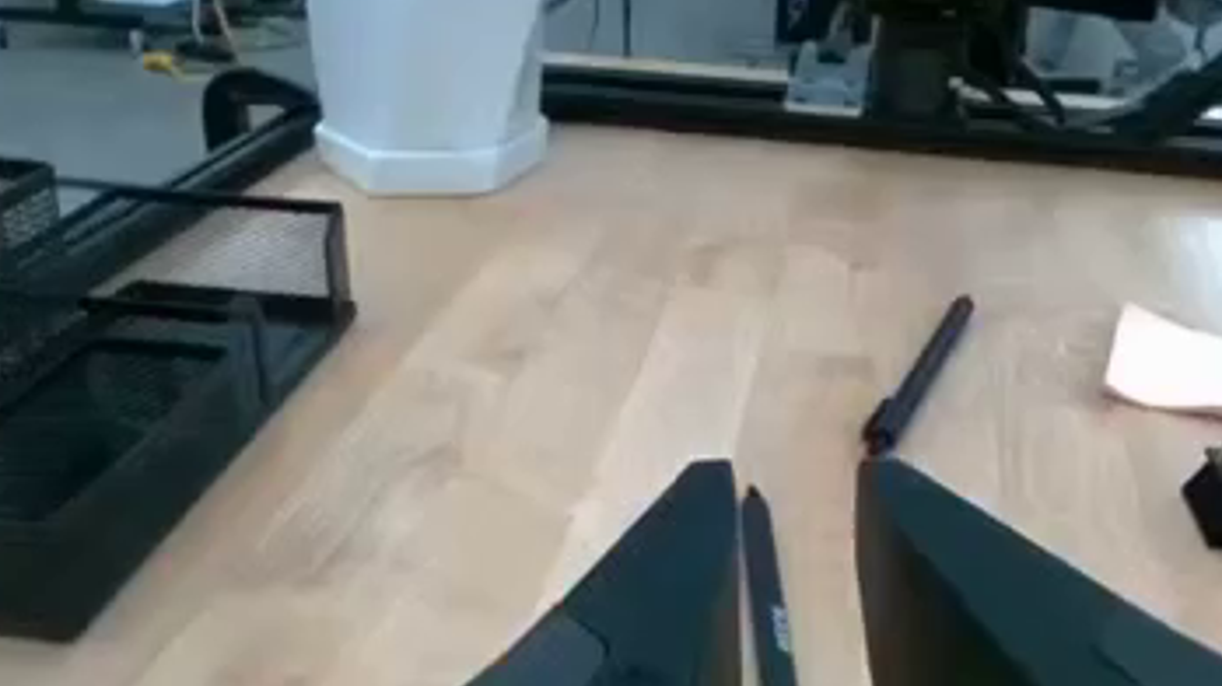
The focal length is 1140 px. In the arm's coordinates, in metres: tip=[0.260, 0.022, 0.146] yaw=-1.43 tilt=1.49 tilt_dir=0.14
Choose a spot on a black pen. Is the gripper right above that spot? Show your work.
Black pen: pixel (772, 624)
Spot straight below the gripper: below the image
Error right in the image ≈ 0.021 m
Error up in the image ≈ 0.162 m
Image right, in the arm's axes = (cos(yaw), sin(yaw)) = (cos(-1.43), sin(-1.43)) = (0.140, -0.990)
Image up, in the arm's axes = (-sin(yaw), cos(yaw)) = (0.990, 0.140)
Move = error right × image right + error up × image up = 0.021 × (0.140, -0.990) + 0.162 × (0.990, 0.140) = (0.163, 0.002) m
Goal = tip + move = (0.260, 0.022) + (0.163, 0.002) = (0.423, 0.024) m
Length of the move = √(0.163² + 0.002²) = 0.163 m
Lined up (within 0.02 m)? 0.163 ≥ 0.02, so no
